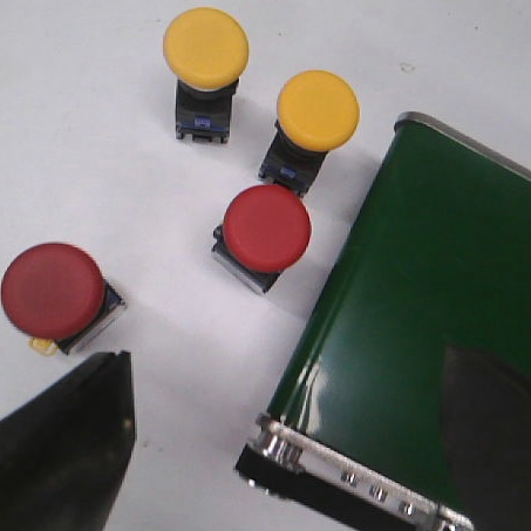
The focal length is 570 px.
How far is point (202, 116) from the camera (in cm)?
29.5
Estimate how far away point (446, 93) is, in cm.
35.6
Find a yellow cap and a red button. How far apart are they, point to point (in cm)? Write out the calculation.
Yellow cap: pixel (317, 104), depth ≈ 26.1 cm
Red button: pixel (54, 284), depth ≈ 22.9 cm
Difference in the image plane ≈ 13.2 cm
Depth difference = 26.1 - 22.9 = 3.2 cm
Distance = √(difference in the image plane² + depth difference²) = √(13.2² + 3.2²) = 13.6 cm
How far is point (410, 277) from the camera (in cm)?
25.8
